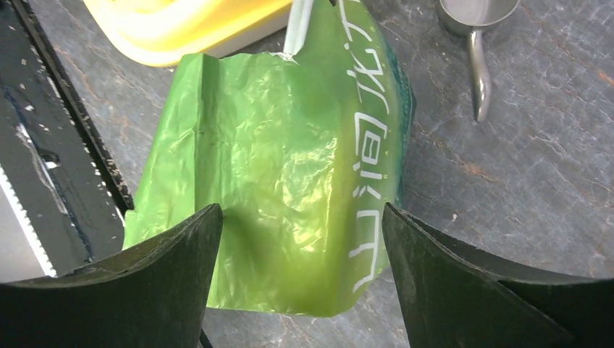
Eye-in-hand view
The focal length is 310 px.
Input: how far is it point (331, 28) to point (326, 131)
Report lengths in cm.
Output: Somewhere around 5.6 cm.
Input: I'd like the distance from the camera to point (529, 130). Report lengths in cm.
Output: It's about 34.3 cm away.
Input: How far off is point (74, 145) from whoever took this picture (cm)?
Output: Point (74, 145) sits about 40.1 cm away.
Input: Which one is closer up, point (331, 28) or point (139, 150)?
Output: Point (331, 28), it seems.
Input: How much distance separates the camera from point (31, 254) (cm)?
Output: It's 40.2 cm away.
